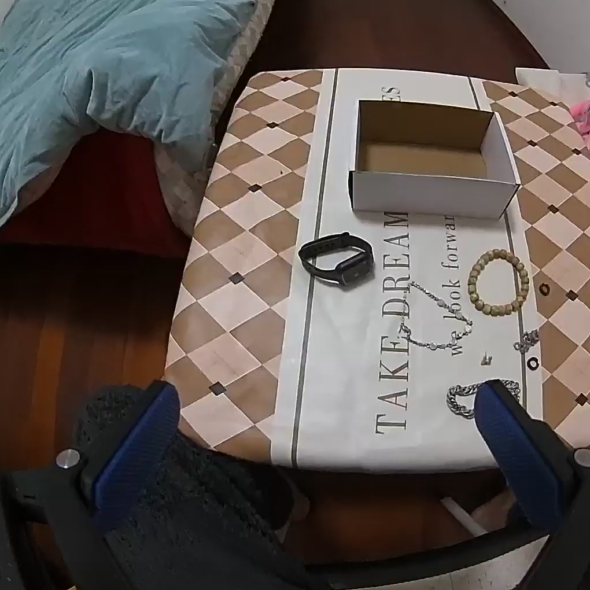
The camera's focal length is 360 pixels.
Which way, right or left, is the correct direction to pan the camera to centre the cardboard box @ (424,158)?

right

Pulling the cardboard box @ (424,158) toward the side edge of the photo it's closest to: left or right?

right

